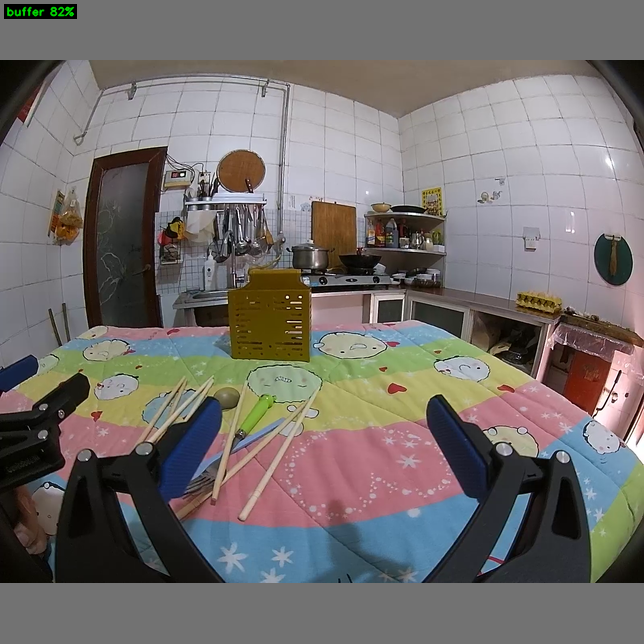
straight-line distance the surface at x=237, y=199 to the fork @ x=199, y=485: 5.8 ft
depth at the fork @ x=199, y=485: 0.5 ft
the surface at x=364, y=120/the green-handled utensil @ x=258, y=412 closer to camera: The green-handled utensil @ x=258, y=412
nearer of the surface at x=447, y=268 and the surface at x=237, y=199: The surface at x=237, y=199
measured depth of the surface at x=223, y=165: 4.7 ft
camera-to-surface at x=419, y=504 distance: 0.5 ft
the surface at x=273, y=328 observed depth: 1.4 ft
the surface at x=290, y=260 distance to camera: 6.1 ft
